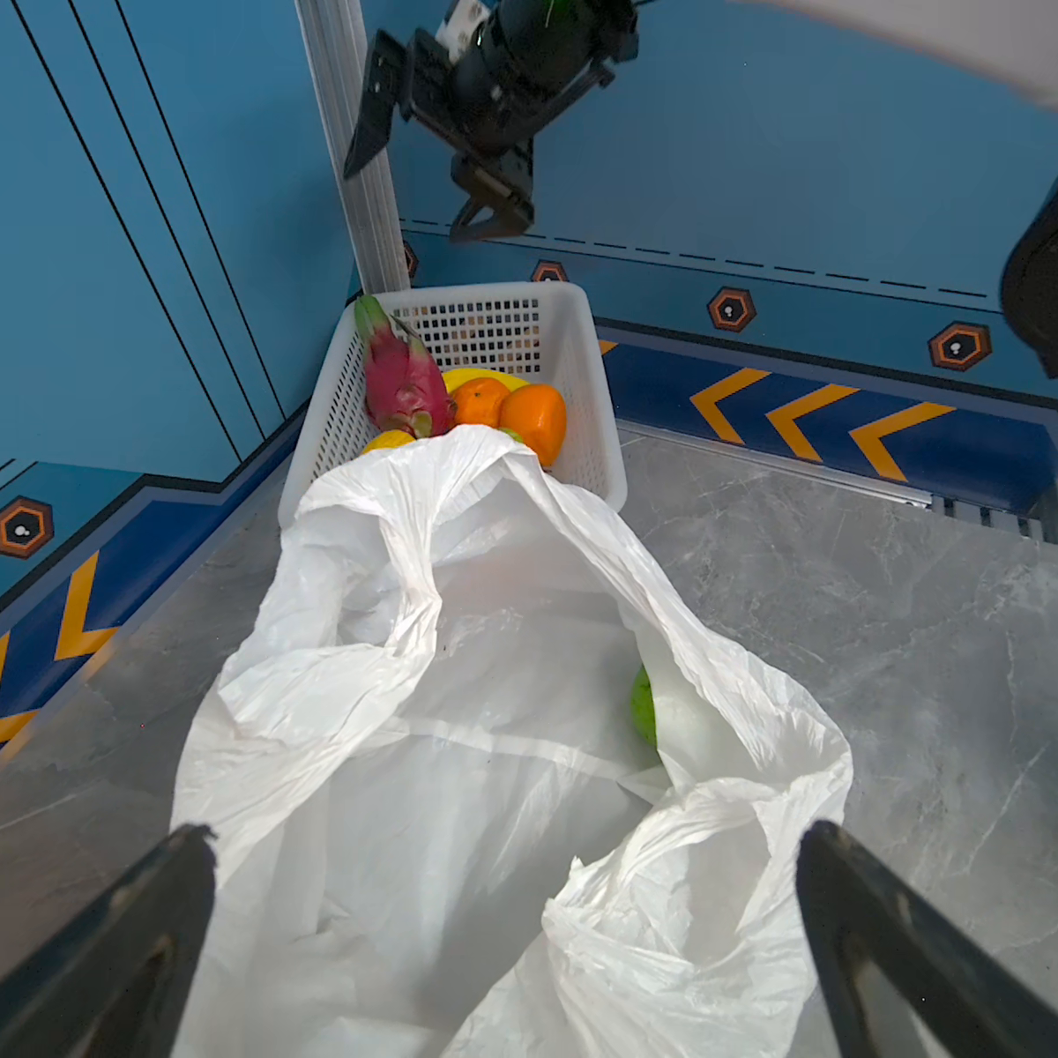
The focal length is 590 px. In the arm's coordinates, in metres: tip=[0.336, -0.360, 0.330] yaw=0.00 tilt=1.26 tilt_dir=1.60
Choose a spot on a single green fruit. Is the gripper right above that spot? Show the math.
Single green fruit: at (640, 706)
Going straight down, the gripper lands: below the picture
Gap right in the picture ≈ 0.072 m
Gap up in the picture ≈ 0.173 m
Picture right, in the arm's axes = (cos(yaw), sin(yaw)) = (cos(0.00), sin(0.00)) = (1.000, 0.000)
Picture up, in the arm's axes = (-sin(yaw), cos(yaw)) = (0.000, 1.000)
Move = gap right × picture right + gap up × picture up = 0.072 × (1.000, 0.000) + 0.173 × (0.000, 1.000) = (0.072, 0.173) m
Target = tip + move = (0.336, -0.360) + (0.072, 0.173) = (0.408, -0.187) m
Distance to move = √(0.072² + 0.173²) = 0.187 m
Lined up (within 0.02 m)? 0.187 ≥ 0.02, so no
